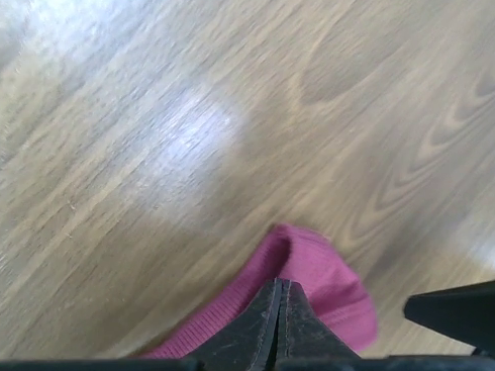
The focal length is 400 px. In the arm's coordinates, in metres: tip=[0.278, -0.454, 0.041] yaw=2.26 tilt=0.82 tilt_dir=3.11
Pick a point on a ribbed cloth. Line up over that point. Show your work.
Ribbed cloth: at (292, 253)
Spot straight below the gripper: (261, 273)
Gap right in the picture ≈ 0.010 m
Gap up in the picture ≈ 0.010 m
Picture right, in the arm's axes = (cos(yaw), sin(yaw)) = (cos(2.26), sin(2.26)) = (-0.636, 0.772)
Picture up, in the arm's axes = (-sin(yaw), cos(yaw)) = (-0.772, -0.636)
Move = gap right * picture right + gap up * picture up = 0.010 * (-0.636, 0.772) + 0.010 * (-0.772, -0.636) = (-0.014, 0.001) m
Target = tip + move = (0.278, -0.454) + (-0.014, 0.001) = (0.264, -0.453) m
Distance to move = sqrt((-0.014)^2 + 0.001^2) = 0.014 m
Already lined up (within 0.02 m)? 0.014 < 0.02, so yes
